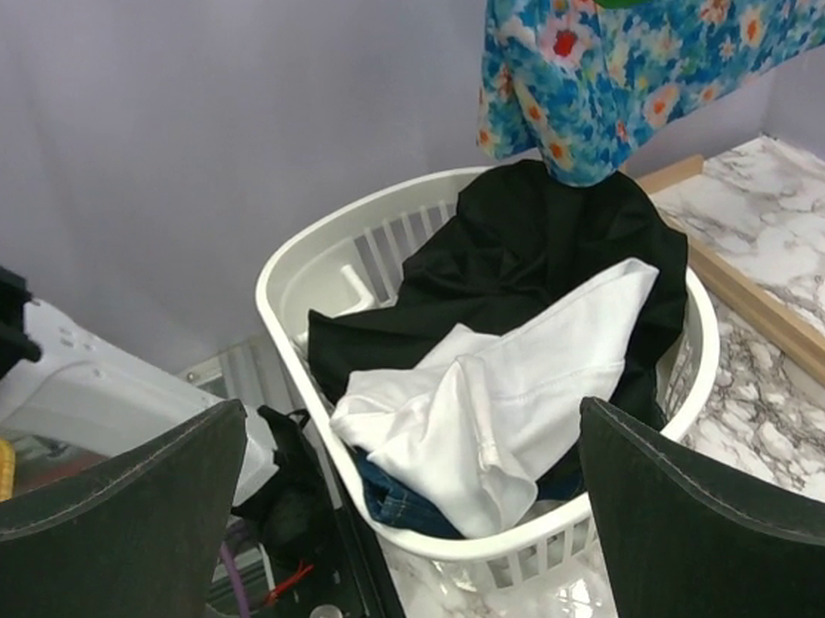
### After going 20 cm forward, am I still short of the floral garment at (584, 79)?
Yes

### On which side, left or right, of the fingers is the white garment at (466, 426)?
Right

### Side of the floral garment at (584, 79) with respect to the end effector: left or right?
Right

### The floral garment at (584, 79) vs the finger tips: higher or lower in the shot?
Higher

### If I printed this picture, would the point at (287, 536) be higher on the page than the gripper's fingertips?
No

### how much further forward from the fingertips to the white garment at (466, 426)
12.3 cm

